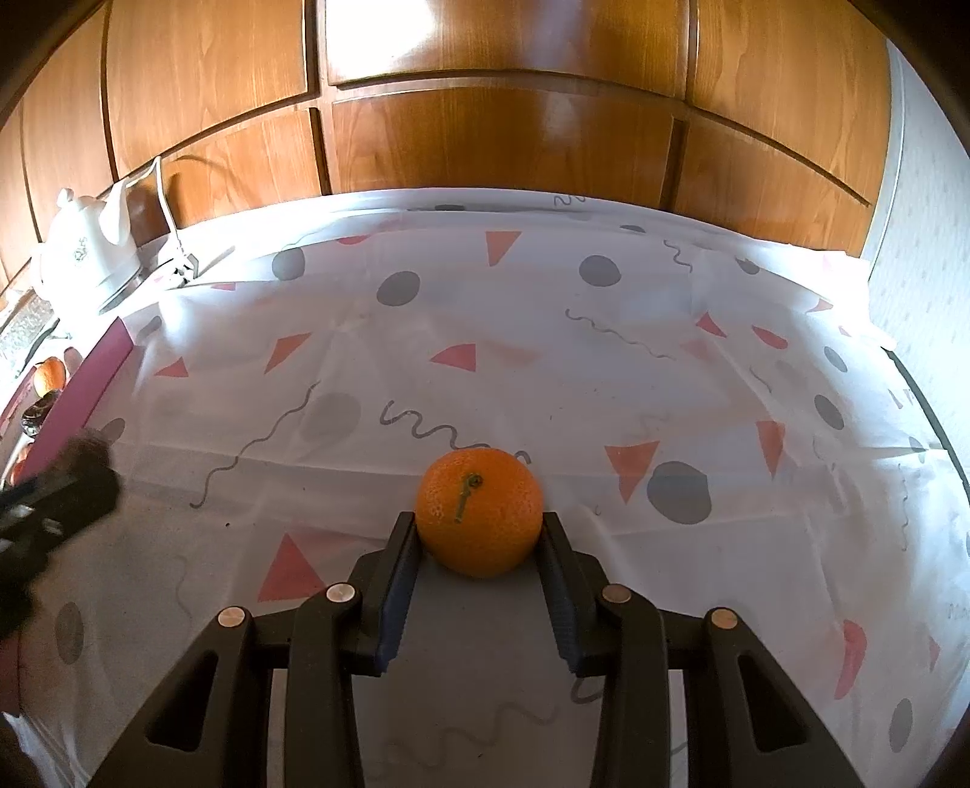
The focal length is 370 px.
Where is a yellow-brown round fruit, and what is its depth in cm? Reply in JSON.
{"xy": [479, 502], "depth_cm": 10.1}
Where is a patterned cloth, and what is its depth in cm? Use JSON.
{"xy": [698, 392], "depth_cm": 17.3}
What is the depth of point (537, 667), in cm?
9.2
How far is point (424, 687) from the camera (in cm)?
8.7
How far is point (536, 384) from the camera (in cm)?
17.5
